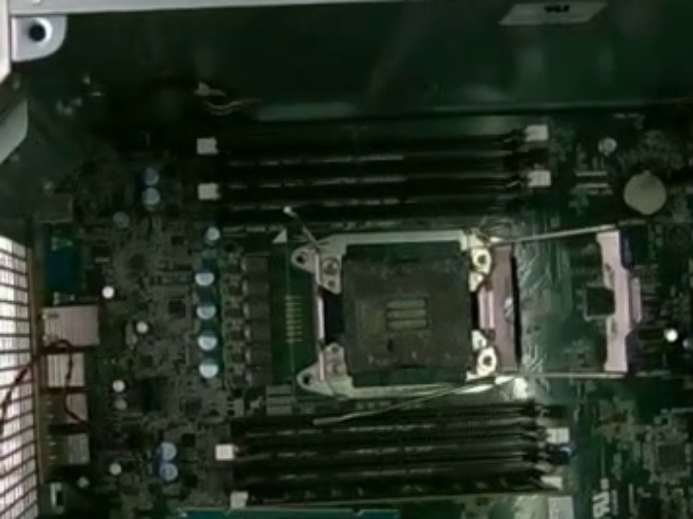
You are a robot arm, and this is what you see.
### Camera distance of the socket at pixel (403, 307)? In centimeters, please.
36.1

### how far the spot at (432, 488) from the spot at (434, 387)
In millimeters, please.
46

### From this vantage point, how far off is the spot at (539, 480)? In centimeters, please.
35.2

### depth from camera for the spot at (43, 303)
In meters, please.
0.322

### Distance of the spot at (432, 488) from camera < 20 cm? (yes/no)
No

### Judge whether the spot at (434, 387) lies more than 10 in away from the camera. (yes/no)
Yes

